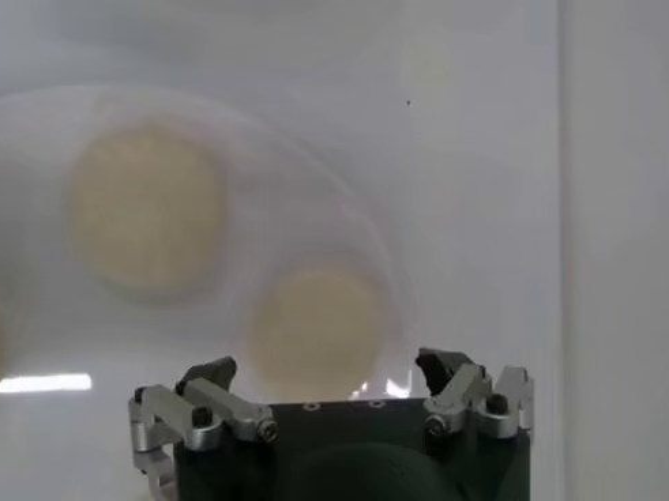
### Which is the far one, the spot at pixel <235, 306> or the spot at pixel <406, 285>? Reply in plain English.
That would be the spot at pixel <406, 285>.

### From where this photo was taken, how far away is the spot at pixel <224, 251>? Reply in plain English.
Maybe 26 centimeters.

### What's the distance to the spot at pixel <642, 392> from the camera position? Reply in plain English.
39 centimeters, roughly.

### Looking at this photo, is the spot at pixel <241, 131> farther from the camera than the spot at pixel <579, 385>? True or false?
False

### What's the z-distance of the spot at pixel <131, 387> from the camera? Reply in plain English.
Estimated at 24 centimeters.

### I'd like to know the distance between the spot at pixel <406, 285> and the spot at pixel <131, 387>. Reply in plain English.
Somewhere around 19 centimeters.

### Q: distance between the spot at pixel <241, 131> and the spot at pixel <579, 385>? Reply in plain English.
Estimated: 34 centimeters.

